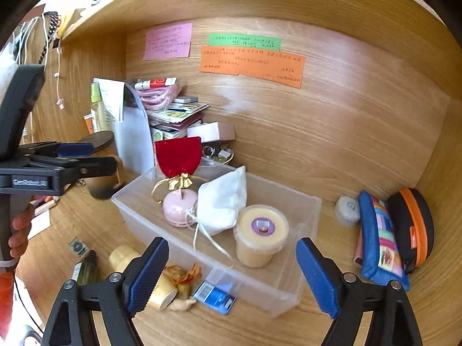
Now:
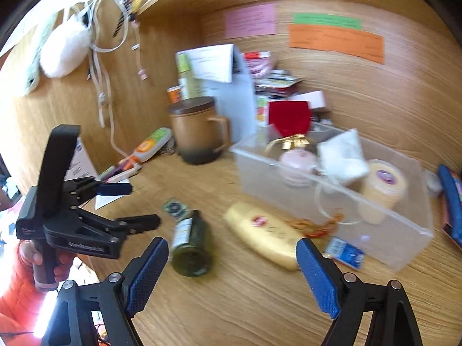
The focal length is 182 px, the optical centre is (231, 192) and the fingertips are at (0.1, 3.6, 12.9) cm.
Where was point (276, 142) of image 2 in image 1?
[161, 183]
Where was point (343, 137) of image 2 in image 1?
[225, 180]
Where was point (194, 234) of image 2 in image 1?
[80, 278]
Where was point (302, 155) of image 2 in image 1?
[184, 197]
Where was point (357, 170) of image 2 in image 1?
[224, 222]
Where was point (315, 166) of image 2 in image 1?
[191, 212]
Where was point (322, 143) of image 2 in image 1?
[204, 185]
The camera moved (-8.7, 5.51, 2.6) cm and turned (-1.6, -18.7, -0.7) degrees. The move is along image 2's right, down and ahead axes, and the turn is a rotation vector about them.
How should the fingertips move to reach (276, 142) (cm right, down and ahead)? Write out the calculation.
Match in image 1: (161, 183)
Lens distortion: too large to triangulate
Estimated depth ~ 27.3 cm
Right of the camera ~ 7.1 cm
Down from the camera ~ -7.9 cm
From the fingertips = (right, down, depth) - fingertips = (7.1, -7.9, 27.3) - (0.1, 3.6, 12.9) = (7.0, -11.5, 14.4) cm
Between the fingers? no
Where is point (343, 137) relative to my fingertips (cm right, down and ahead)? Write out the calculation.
Match in image 1: (225, 180)
Lens distortion: too large to triangulate
Estimated depth ~ 22.1 cm
Right of the camera ~ 16.4 cm
Down from the camera ~ -8.1 cm
From the fingertips = (right, down, depth) - fingertips = (16.4, -8.1, 22.1) - (0.1, 3.6, 12.9) = (16.3, -11.7, 9.2) cm
Between the fingers? no
